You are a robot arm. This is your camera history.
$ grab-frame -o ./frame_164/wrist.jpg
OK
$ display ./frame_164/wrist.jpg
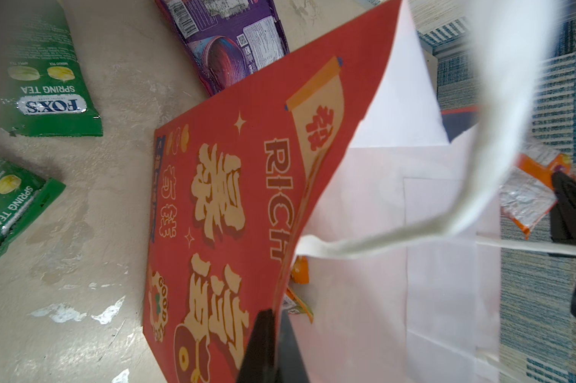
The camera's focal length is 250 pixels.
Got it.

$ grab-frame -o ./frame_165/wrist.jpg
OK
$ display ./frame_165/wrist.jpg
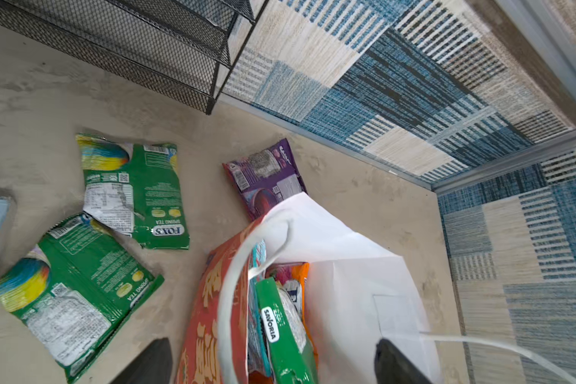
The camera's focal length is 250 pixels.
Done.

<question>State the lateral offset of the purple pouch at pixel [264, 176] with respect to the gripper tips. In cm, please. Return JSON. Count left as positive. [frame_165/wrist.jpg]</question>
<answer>{"left_cm": 0.8}</answer>
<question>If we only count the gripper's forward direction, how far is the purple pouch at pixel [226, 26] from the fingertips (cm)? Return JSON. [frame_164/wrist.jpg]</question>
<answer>{"answer_cm": 28.6}</answer>
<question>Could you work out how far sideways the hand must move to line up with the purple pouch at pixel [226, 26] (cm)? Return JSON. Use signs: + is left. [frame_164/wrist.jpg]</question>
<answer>{"left_cm": 5.1}</answer>
